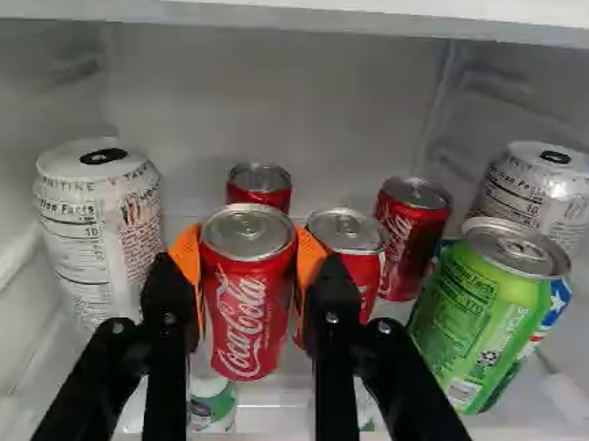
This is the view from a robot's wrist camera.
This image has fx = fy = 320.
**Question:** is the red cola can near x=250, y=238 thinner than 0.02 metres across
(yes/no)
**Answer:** No

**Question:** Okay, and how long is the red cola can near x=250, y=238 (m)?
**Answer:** 0.087 metres

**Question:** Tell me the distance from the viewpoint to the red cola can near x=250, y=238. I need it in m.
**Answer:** 0.145 metres

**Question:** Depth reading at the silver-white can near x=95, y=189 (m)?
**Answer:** 0.156 metres

